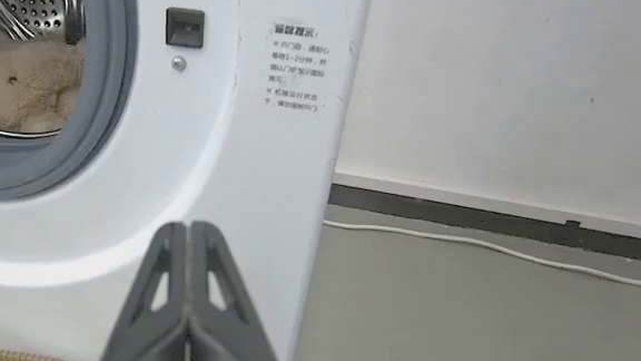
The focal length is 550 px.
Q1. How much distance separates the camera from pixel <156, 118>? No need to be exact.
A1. approx. 35 centimetres

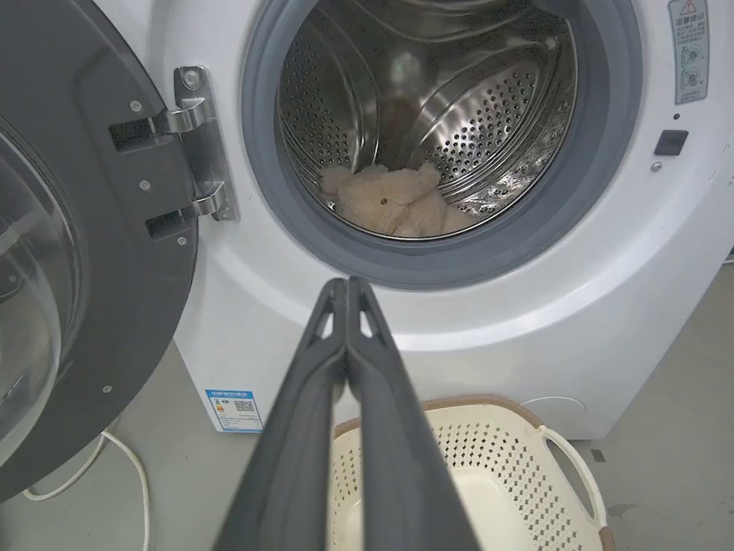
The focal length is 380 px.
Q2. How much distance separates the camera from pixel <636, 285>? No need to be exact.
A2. approx. 39 centimetres

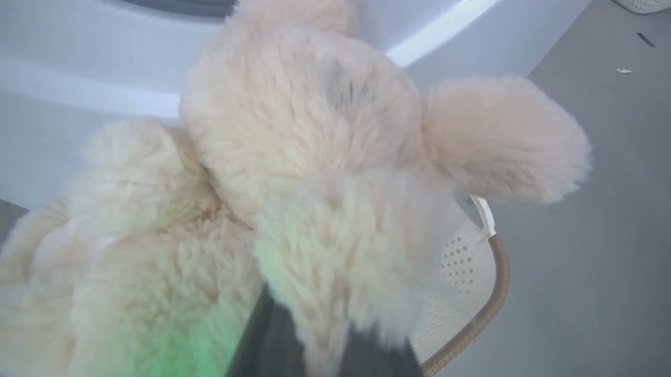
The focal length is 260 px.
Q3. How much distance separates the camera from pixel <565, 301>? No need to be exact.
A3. approx. 39 centimetres

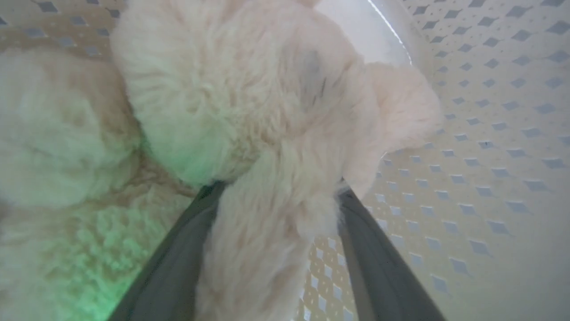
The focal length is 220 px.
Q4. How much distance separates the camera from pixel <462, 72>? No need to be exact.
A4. approx. 14 centimetres

